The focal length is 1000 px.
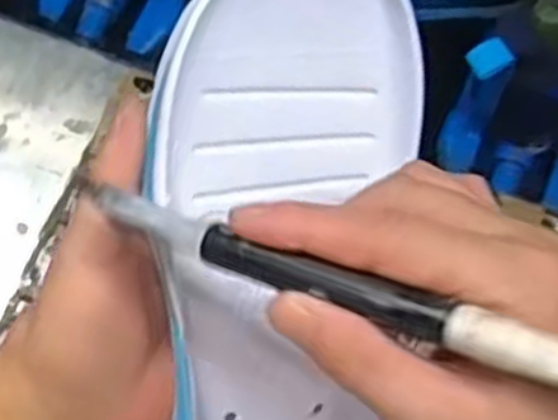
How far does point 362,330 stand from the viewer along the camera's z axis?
0.291m

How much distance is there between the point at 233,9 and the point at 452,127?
11.84 inches

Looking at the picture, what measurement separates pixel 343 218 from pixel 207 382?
11.3 centimetres

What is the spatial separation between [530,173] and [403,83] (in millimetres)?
265

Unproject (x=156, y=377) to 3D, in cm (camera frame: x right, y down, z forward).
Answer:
(-4.8, 6.5, 38.6)

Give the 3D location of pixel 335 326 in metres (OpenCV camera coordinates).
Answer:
(0.016, 0.034, 0.293)

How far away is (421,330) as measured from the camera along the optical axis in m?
0.286

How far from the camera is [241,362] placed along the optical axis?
38.0 centimetres

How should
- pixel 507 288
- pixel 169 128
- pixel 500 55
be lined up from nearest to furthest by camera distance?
pixel 507 288
pixel 169 128
pixel 500 55

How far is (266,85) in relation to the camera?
36.8 cm

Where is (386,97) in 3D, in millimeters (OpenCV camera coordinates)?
(40, -42, 376)

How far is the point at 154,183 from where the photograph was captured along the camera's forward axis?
13.94 inches

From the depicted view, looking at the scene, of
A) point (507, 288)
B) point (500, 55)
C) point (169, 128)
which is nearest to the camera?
point (507, 288)

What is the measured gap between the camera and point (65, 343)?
36.3 cm

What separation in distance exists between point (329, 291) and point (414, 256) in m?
0.027

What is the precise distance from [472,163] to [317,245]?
0.351 m

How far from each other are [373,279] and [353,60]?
109 mm

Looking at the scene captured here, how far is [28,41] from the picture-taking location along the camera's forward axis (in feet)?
1.957

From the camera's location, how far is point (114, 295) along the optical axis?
36.4 centimetres

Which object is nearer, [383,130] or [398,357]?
[398,357]

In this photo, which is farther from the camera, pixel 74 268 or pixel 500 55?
pixel 500 55

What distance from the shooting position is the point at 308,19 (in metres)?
0.360

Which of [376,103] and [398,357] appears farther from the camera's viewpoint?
[376,103]
